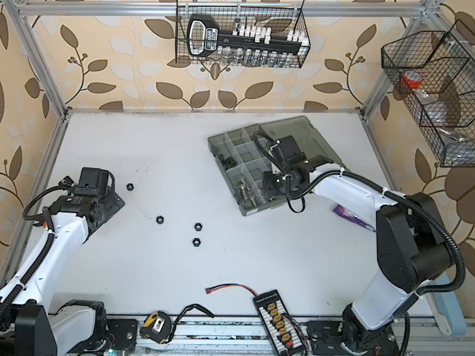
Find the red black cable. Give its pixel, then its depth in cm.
(212, 288), 82.9 cm
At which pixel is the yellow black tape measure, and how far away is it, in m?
(157, 322), 0.748 m
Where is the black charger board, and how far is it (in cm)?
(284, 332), 74.7 cm
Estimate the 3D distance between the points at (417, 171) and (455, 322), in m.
0.431
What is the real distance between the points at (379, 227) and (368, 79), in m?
0.833
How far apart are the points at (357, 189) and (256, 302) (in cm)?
41.3
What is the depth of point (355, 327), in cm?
65.6
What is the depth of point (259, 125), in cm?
112.9
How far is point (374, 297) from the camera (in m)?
0.589
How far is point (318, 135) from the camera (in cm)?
114.5
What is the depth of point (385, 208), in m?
0.502
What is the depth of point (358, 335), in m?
0.657
